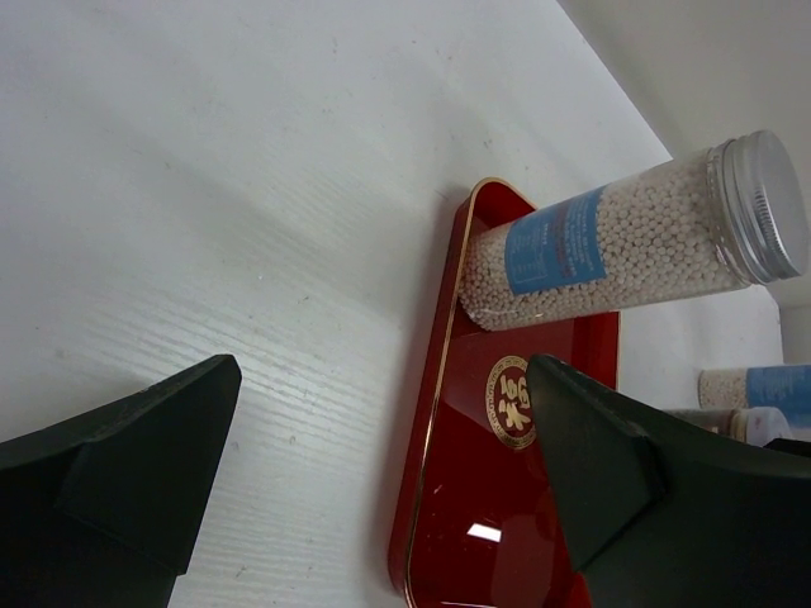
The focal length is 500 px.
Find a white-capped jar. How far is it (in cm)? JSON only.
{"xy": [707, 222], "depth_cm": 18.0}
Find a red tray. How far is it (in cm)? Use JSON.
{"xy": [477, 537], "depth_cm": 25.8}
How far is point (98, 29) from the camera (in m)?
0.181
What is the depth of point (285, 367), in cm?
20.6
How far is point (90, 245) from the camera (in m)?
0.167
